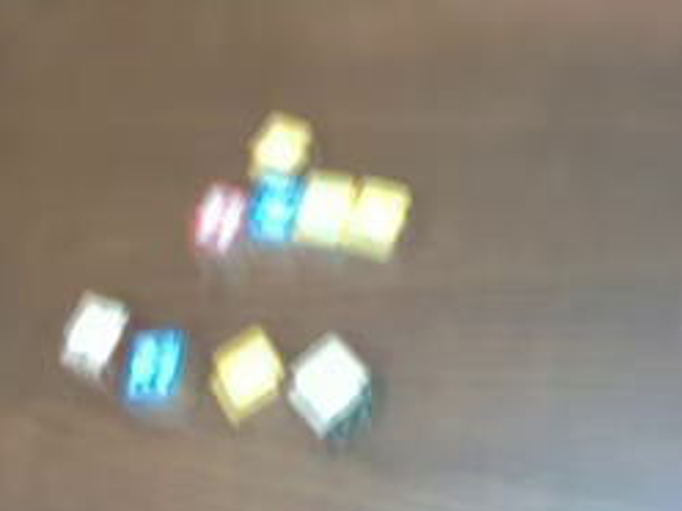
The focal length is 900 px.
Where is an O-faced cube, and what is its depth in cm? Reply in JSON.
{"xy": [248, 366], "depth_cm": 46.8}
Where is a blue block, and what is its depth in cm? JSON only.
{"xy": [158, 344], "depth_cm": 49.3}
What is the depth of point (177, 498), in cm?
47.0
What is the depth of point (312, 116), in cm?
59.3
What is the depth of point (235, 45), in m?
0.66
